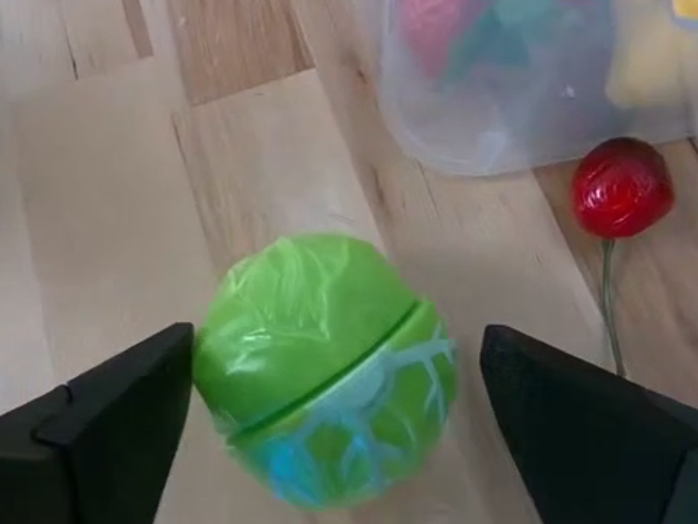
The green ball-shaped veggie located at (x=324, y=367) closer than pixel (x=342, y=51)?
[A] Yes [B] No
A
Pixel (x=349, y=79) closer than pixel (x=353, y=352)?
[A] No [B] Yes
A
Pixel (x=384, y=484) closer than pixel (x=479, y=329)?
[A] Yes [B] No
A
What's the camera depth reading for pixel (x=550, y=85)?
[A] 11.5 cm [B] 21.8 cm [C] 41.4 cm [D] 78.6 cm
A
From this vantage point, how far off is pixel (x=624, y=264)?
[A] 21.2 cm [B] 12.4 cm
B
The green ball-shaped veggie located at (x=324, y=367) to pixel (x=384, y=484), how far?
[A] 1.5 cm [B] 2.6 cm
B
